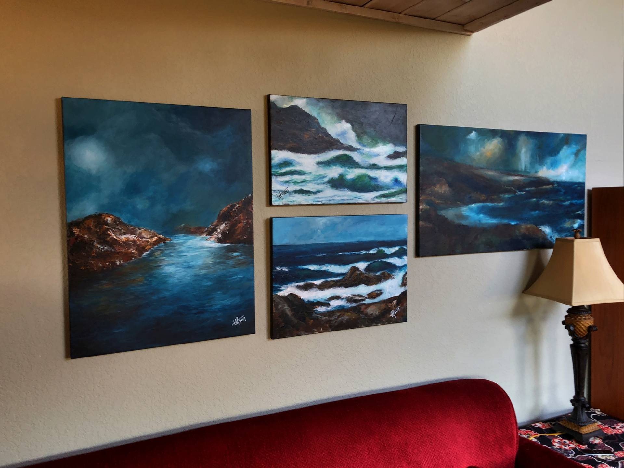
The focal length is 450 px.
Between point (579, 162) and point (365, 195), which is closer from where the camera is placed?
point (365, 195)

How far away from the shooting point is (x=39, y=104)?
53.1 inches

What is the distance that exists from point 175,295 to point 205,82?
0.73 metres

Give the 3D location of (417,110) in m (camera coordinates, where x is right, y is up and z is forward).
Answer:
(0.45, 0.52, 1.92)

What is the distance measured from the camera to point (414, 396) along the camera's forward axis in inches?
69.9

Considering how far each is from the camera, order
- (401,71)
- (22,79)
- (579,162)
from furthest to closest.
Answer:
(579,162), (401,71), (22,79)

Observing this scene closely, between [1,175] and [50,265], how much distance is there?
293 mm

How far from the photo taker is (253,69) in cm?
163

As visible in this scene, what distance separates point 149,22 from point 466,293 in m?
1.67

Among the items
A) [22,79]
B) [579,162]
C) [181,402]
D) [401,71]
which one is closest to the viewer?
[22,79]

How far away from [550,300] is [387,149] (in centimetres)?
121

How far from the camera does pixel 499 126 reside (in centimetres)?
212

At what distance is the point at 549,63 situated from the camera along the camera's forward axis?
7.34 feet

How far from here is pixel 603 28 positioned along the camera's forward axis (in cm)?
239

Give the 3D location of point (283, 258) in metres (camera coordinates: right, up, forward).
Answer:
(-0.10, -0.09, 1.68)

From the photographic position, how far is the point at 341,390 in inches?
72.0

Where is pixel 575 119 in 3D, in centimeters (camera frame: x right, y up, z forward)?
(135, 58, 232)

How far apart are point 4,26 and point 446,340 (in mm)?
1969

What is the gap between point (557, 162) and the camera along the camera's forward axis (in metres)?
2.25

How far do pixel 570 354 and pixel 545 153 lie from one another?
1.03 metres

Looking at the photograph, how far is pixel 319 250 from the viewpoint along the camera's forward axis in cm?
173
